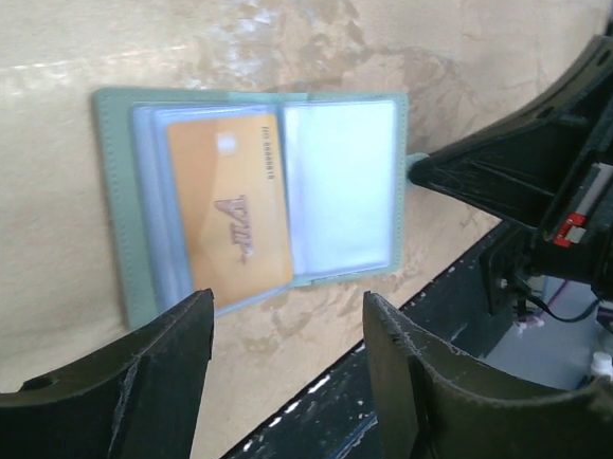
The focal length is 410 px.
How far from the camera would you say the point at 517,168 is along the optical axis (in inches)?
8.89

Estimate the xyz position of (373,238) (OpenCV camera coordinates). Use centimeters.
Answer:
(3.9, 0.5, 24.4)

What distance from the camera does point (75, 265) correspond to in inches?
6.39

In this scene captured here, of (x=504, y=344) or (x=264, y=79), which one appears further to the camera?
(x=504, y=344)

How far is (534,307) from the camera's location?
0.461 metres

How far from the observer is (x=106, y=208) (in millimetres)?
167

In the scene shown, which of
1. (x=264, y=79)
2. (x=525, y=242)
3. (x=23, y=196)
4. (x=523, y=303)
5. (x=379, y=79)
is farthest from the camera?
(x=523, y=303)

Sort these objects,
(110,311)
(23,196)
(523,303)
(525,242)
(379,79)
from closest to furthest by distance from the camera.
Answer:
(23,196) → (110,311) → (379,79) → (525,242) → (523,303)

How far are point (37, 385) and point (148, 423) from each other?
2.4 centimetres

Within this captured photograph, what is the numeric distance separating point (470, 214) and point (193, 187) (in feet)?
0.880

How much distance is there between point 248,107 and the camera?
7.47 inches

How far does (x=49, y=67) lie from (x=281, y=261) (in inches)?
4.96

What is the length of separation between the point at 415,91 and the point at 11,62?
230mm

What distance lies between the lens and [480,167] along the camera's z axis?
0.766 feet

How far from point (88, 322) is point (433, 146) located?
0.253 m

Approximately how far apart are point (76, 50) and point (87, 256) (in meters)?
0.078

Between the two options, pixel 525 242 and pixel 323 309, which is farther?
pixel 525 242

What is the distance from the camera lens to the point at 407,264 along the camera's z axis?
311mm

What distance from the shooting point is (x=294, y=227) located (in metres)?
0.219

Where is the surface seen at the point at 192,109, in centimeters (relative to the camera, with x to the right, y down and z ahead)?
(-4.8, -5.0, 17.2)

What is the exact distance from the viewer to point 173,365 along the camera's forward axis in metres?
0.101

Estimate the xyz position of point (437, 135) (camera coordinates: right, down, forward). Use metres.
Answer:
(0.099, -0.071, 0.310)

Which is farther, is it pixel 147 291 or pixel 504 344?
pixel 504 344
